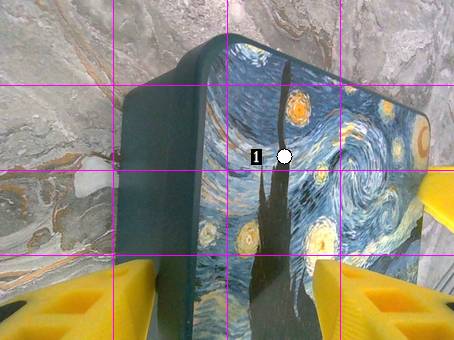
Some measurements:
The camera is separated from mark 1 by 93 mm.
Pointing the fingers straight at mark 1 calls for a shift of 17 mm to the right and 36 mm up.
